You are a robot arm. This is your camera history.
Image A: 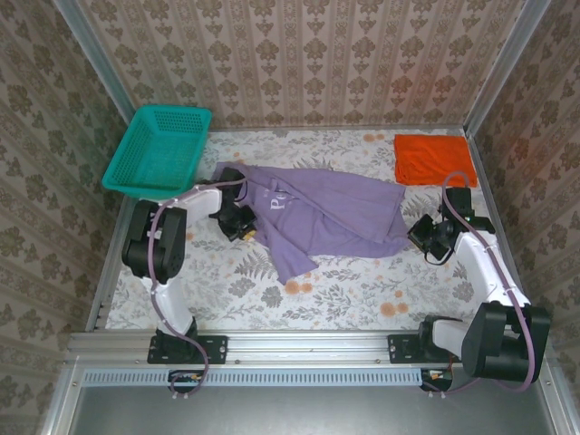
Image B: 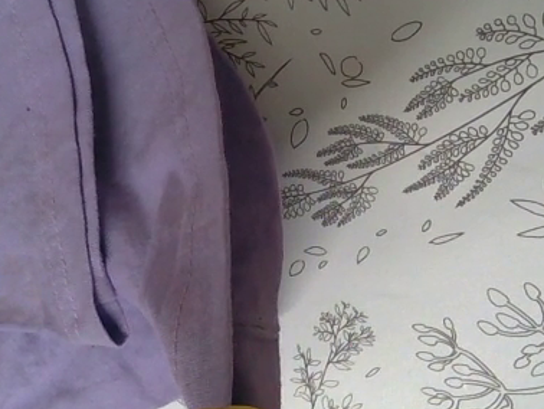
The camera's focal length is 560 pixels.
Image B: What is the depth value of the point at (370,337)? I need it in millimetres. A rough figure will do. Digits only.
175

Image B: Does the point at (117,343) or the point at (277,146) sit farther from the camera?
point at (117,343)

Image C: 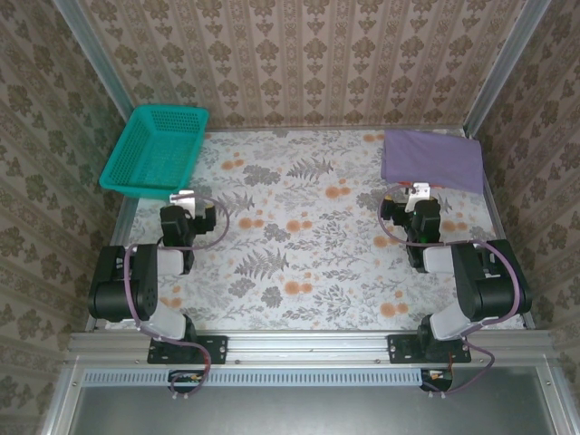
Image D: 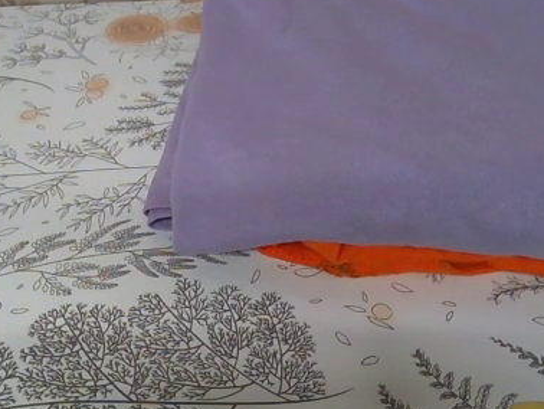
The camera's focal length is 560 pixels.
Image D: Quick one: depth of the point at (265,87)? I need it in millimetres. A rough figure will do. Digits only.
245

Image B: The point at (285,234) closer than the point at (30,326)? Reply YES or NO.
YES

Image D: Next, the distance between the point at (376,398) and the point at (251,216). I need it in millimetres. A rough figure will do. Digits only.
76

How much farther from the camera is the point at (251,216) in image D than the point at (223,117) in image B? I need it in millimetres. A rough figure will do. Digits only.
40

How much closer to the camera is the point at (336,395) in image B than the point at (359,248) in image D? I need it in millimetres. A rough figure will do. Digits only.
30

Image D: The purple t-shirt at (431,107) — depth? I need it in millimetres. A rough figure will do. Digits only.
233

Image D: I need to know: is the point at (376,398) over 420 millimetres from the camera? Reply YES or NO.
NO

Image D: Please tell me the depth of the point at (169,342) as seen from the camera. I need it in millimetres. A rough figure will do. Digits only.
200

